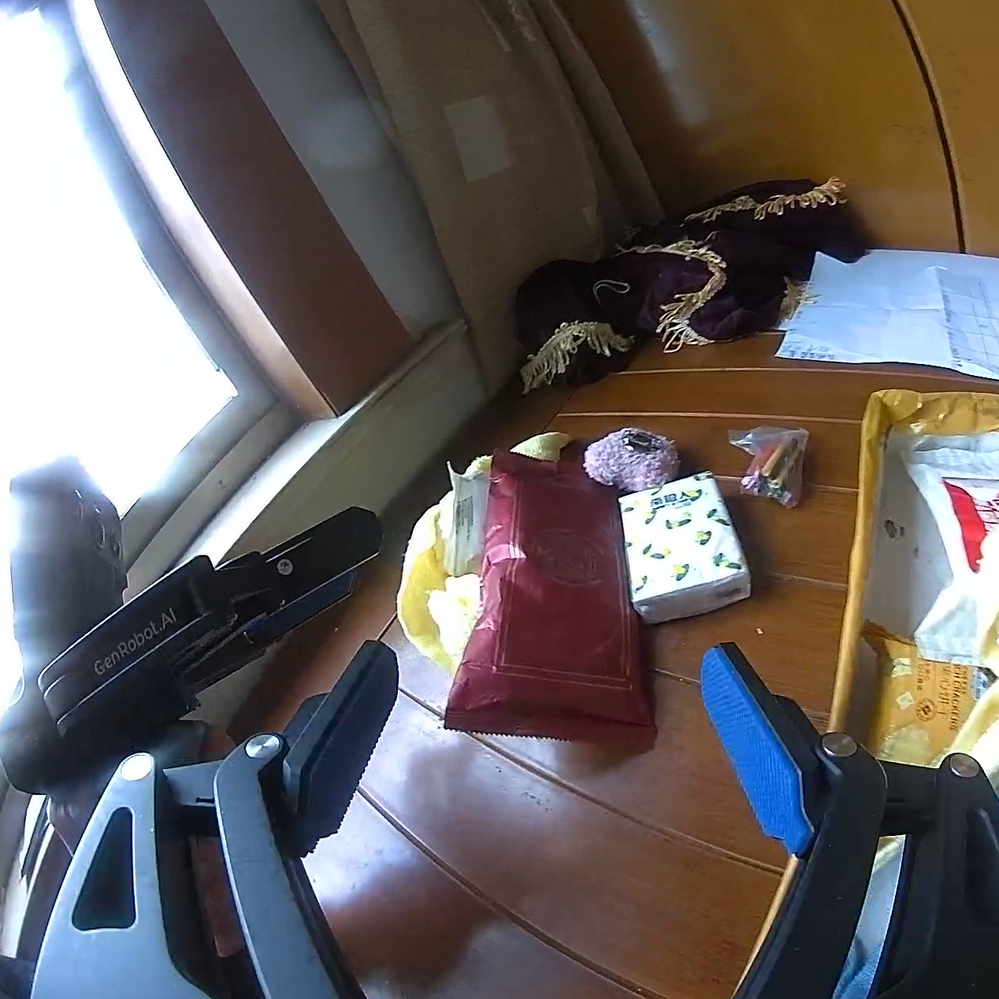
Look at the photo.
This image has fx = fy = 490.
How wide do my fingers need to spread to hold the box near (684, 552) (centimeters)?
5.4 cm

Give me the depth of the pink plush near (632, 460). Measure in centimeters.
28.0 cm

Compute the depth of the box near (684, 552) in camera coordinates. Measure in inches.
8.6 in

